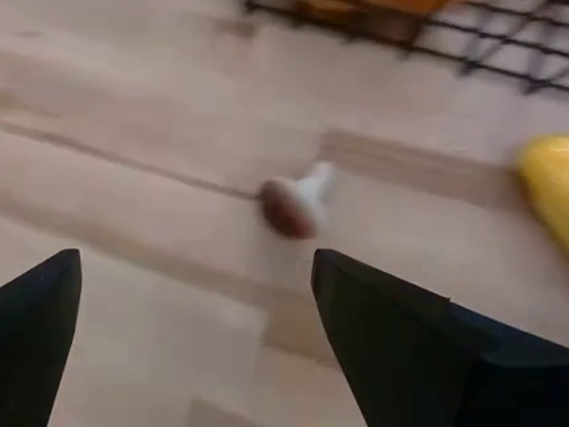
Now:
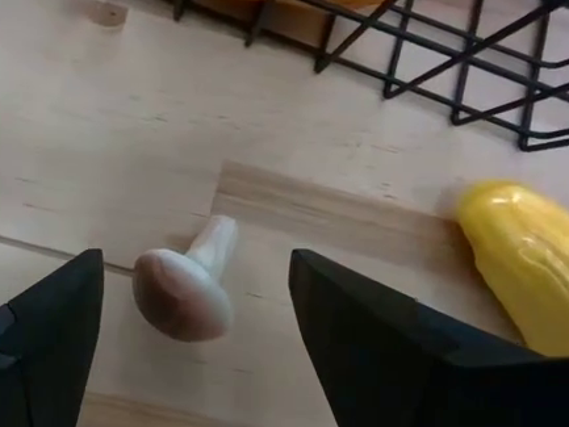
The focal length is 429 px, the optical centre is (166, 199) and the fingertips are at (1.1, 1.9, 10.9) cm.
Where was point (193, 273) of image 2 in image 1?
[298, 193]
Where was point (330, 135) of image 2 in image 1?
[412, 106]
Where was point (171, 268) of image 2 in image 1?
[283, 189]
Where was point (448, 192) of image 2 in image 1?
[514, 148]
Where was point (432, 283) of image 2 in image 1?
[495, 218]
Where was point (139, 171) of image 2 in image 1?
[264, 132]
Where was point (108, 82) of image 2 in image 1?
[243, 75]
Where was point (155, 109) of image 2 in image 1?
[277, 91]
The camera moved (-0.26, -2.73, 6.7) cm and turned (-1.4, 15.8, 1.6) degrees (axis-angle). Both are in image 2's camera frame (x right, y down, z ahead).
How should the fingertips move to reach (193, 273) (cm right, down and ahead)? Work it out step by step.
Same point in image 1: (298, 193)
Lens distortion: small
Corrected for the turn = (298, 193) rotated by (1.4, -15.8, -1.6) degrees = (175, 181)
Parallax in y = 181 - 273 = -92 px
Pixels from centre = 181 - 199 = -18 px
Depth = (focal length * move down - pixels from centre * move ahead) / parallax = (429 * (-2.73) - (-18) * 6.7) / (-92) = (-1171.17 - (-120.6)) / (-92) = -1050.57 / (-92) = 11.4 cm
Right of the camera = (x - centre x) * depth / focal length = (193 - 166) * 11.4 / 429 = 0.7 cm
Down from the camera = (y - centre y) * depth / focal length = (273 - 199) * 11.4 / 429 = 2.0 cm
Offset = (right, down, depth) - fingertips = (0.7, 2.0, 11.4) - (1.1, 1.9, 10.9) = (-0.4, 0.1, 0.5) cm
Between the fingers? yes
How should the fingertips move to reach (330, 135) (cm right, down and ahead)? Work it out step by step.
Same point in image 1: (412, 106)
Lens distortion: small
Corrected for the turn = (412, 106) rotated by (1.4, -15.8, -1.6) degrees = (272, 101)
Parallax in x = 272 - 330 = -58 px
Pixels from centre = 272 - 166 = 106 px
Depth = (focal length * move right - pixels from centre * move ahead) / parallax = (429 * (-0.26) - 106 * 6.7) / (-58) = (-111.54 - 710.2) / (-58) = -821.74 / (-58) = 14.2 cm
Right of the camera = (x - centre x) * depth / focal length = (330 - 166) * 14.2 / 429 = 5.4 cm
Down from the camera = (y - centre y) * depth / focal length = (135 - 199) * 14.2 / 429 = -2.1 cm
Offset = (right, down, depth) - fingertips = (5.4, -2.1, 14.2) - (1.1, 1.9, 10.9) = (4.3, -4.0, 3.3) cm
Between the fingers? no
